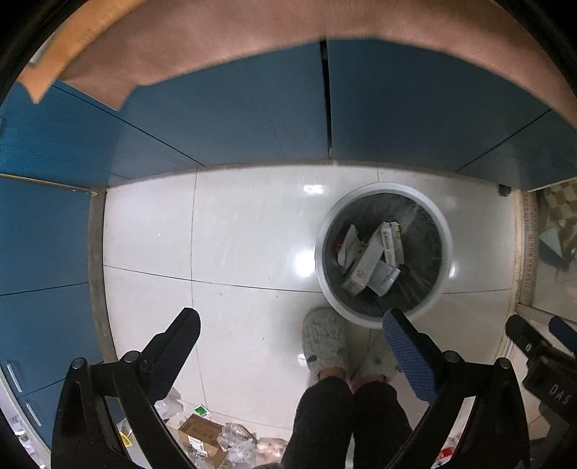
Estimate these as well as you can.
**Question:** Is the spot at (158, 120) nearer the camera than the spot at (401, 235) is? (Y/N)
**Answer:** Y.

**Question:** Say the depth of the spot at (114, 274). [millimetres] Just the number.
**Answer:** 772

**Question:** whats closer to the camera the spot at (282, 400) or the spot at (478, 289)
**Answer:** spot at (478, 289)

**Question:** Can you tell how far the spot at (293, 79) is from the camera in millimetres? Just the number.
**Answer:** 211

